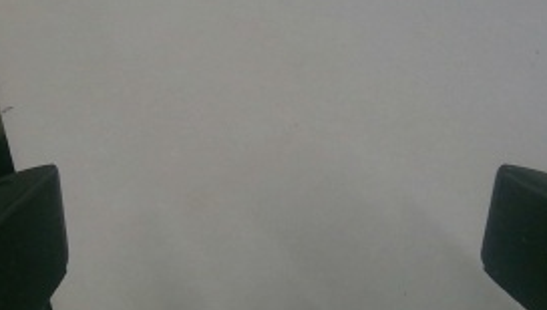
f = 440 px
What's the depth of the surface at (107, 49) in this frame? 235 mm
What's the camera's distance to the surface at (539, 238)? 85 mm
Can you tell how far the surface at (121, 276) is from the camera? 148 mm
What's the distance from my viewpoint to the surface at (270, 240)? 159 mm
Estimate how far from the lens the surface at (491, 166) is. 183 mm
What depth does the camera see the surface at (250, 87) at? 214 mm
camera to the surface at (13, 256) distance pls 67 mm
